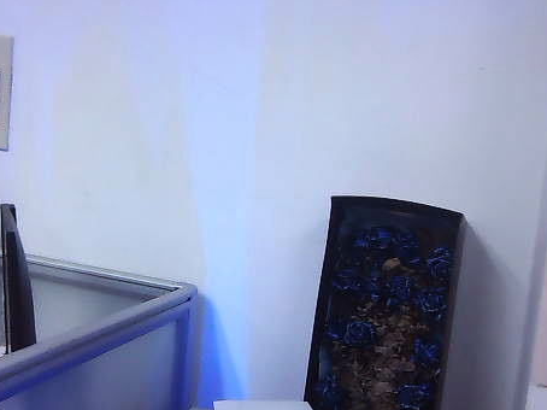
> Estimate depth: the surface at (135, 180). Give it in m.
1.181 m
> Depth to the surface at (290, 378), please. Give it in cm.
107.0 cm
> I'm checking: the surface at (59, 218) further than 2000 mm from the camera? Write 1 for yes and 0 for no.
0
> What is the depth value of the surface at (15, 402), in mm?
704 mm
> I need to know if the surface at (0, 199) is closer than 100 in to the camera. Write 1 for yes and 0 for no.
1
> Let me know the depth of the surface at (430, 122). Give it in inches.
37.1 in
